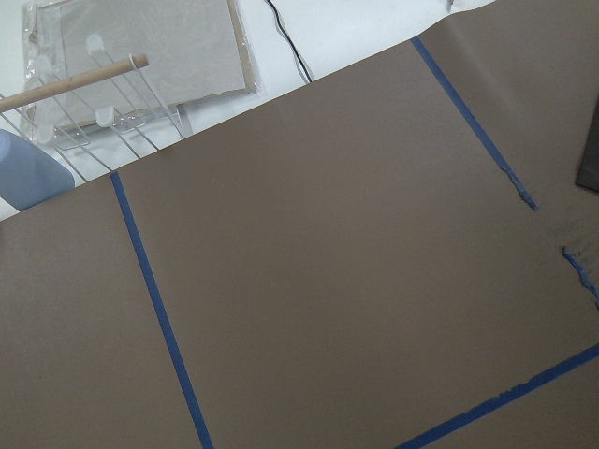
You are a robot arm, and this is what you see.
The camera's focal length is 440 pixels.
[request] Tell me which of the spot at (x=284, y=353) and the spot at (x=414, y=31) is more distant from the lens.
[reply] That's the spot at (x=414, y=31).
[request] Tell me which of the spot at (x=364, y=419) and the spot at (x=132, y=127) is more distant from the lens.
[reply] That's the spot at (x=132, y=127).
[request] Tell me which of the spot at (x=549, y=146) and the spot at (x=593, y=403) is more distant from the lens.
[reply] That's the spot at (x=549, y=146).
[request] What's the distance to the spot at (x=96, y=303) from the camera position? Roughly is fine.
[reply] The camera is 47 cm from the spot at (x=96, y=303).
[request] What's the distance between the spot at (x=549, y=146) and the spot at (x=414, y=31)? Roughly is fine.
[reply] Just about 30 cm.
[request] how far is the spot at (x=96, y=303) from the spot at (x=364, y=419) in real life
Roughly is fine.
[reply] Approximately 30 cm.
